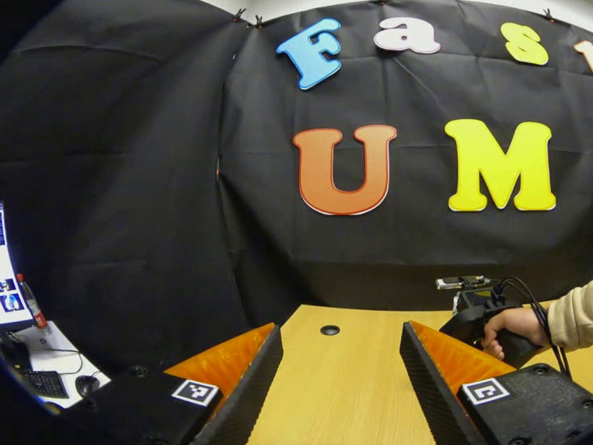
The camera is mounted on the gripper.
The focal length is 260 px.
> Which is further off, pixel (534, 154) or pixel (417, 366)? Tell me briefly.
It would be pixel (534, 154).
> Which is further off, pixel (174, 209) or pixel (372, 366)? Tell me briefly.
It would be pixel (174, 209).
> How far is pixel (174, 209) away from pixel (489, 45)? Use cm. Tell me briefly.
Approximately 119.8cm.
